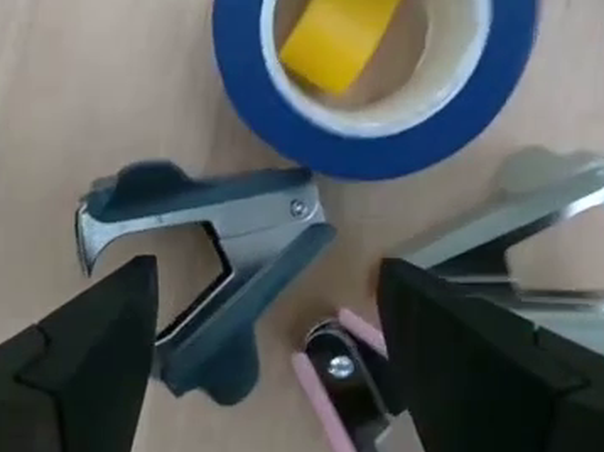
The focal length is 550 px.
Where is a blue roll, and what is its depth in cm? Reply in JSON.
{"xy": [377, 29], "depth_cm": 11.4}
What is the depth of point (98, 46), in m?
0.127
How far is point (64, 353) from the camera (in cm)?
6.6
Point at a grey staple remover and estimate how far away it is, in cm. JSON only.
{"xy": [262, 225], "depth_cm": 11.7}
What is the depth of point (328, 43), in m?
0.114
